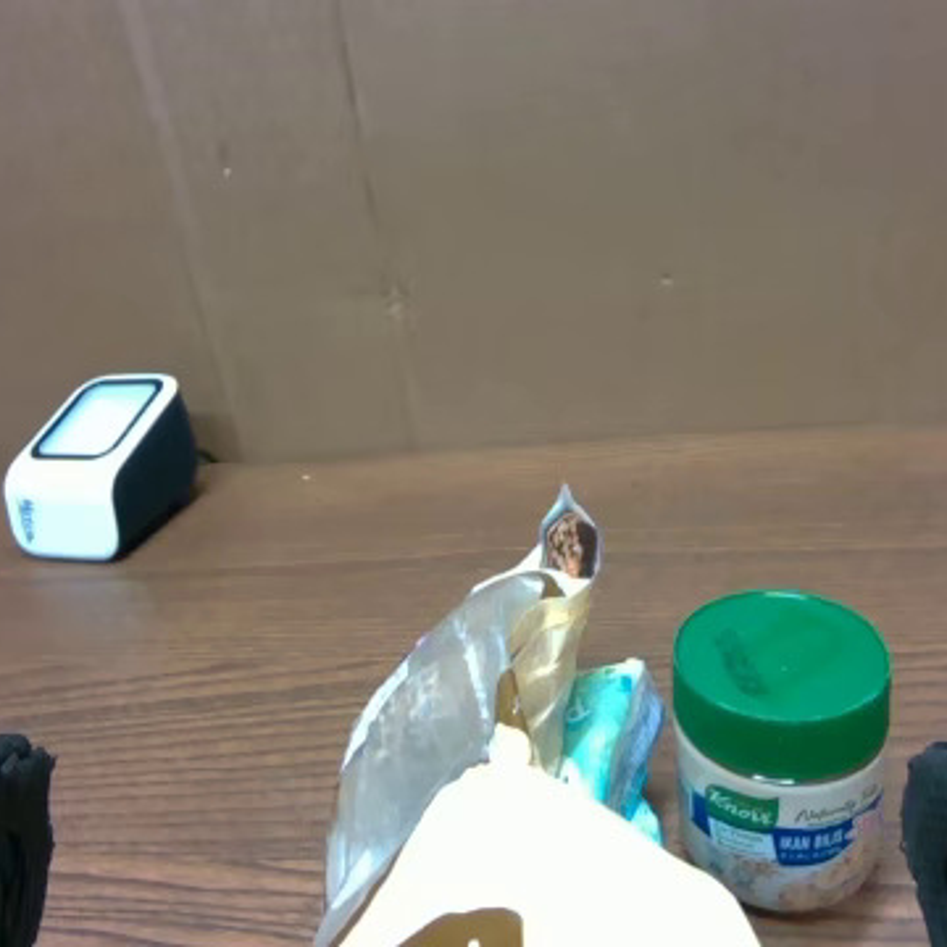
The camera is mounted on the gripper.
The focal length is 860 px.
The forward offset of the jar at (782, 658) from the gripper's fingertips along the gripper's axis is 143 mm.
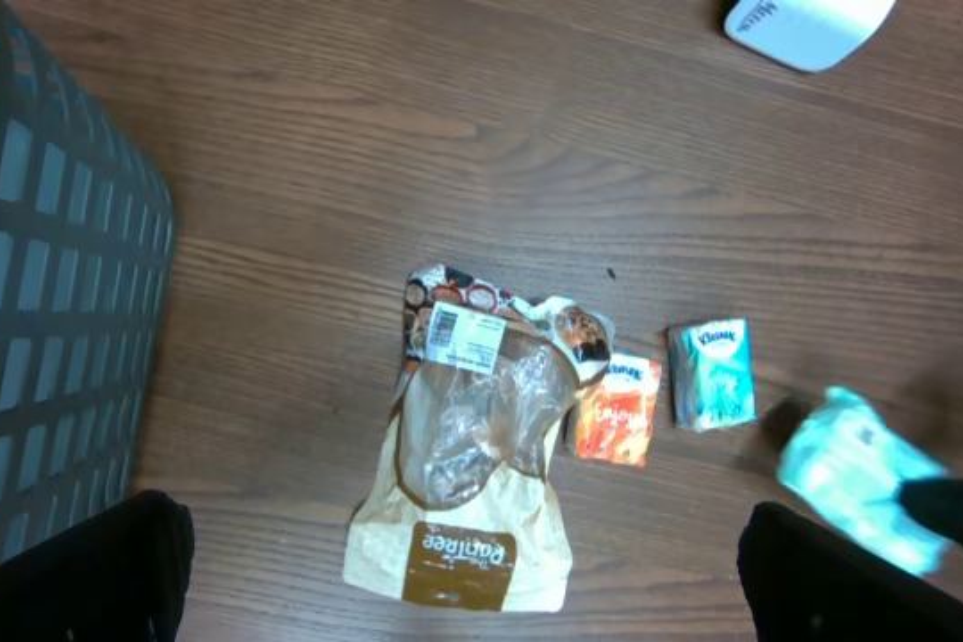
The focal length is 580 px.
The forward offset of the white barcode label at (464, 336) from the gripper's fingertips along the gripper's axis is 265 mm.
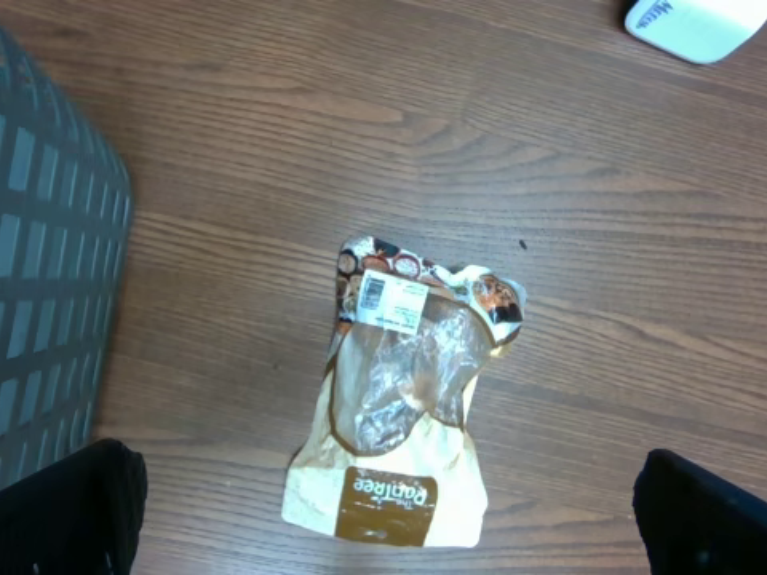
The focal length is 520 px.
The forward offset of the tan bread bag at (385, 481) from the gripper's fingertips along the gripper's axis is 204 mm.
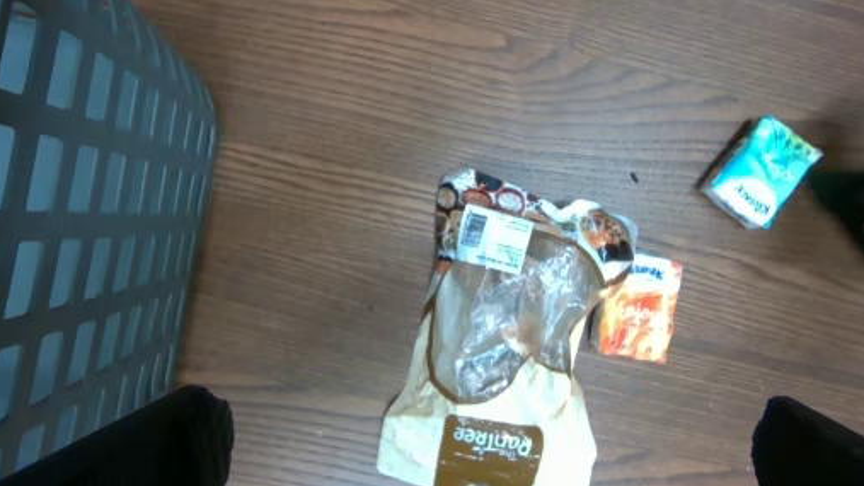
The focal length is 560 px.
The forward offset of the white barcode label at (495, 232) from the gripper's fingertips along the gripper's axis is 267 mm.
